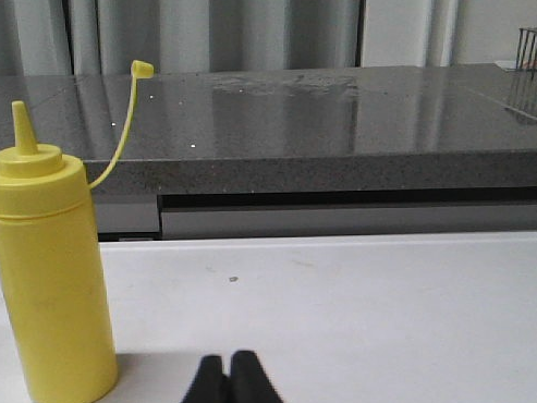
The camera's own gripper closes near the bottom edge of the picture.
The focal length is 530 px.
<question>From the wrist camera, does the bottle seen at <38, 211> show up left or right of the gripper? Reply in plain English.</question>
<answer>Going by the photo, left.</answer>
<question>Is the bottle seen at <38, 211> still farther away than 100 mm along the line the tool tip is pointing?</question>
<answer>Yes.</answer>
